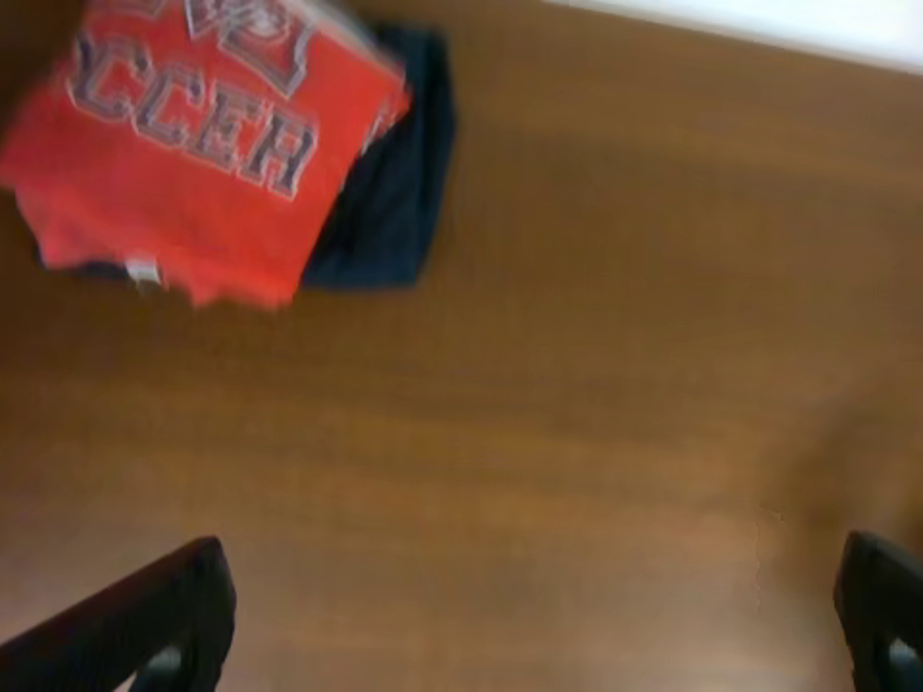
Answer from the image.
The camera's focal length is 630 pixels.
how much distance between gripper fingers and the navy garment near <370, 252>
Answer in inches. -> The gap is 17.0 in.
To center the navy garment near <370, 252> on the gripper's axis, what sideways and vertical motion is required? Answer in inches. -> Move 5.3 in left and 3.0 in down.
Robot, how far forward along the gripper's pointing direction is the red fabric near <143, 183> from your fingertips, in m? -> Close to 0.318 m.
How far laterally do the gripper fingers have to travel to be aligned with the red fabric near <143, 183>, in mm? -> From here, 247 mm left.
